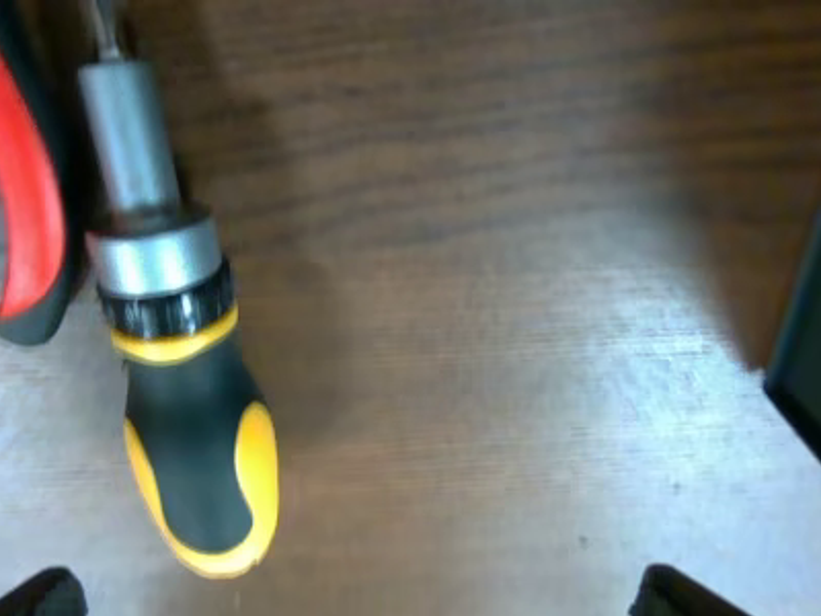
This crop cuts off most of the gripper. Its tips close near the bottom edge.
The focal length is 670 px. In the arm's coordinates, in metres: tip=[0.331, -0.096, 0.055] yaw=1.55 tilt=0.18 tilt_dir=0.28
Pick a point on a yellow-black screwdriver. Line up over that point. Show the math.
Yellow-black screwdriver: pixel (202, 444)
Going straight down, the gripper lands at: (356, 341)
Offset right in the image ≈ -0.029 m
Offset up in the image ≈ 0.001 m
Image right, in the arm's axes = (cos(yaw), sin(yaw)) = (cos(1.55), sin(1.55)) = (0.021, 1.000)
Image up, in the arm's axes = (-sin(yaw), cos(yaw)) = (-1.000, 0.021)
Move = offset right * image right + offset up * image up = -0.029 * (0.021, 1.000) + 0.001 * (-1.000, 0.021) = (-0.002, -0.029) m
Target = tip + move = (0.331, -0.096) + (-0.002, -0.029) = (0.329, -0.125) m
Length of the move = sqrt((-0.002)^2 + (-0.029)^2) = 0.029 m
Lined up to begin with (within 0.02 m)? 0.029 >= 0.02, so no
